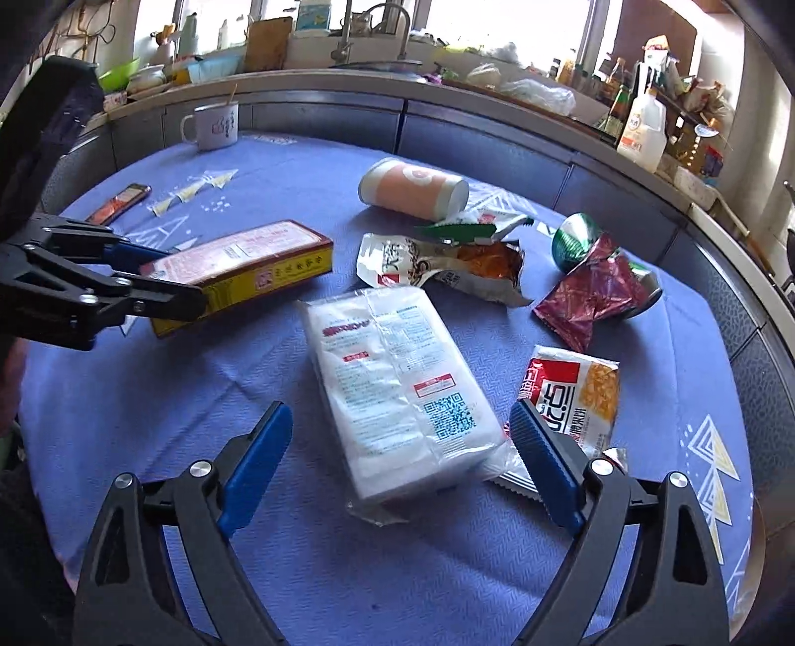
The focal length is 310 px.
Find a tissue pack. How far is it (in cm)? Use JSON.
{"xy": [398, 387], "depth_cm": 11.6}
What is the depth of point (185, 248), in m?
0.212
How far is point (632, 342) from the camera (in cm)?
20.5
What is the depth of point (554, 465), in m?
0.074
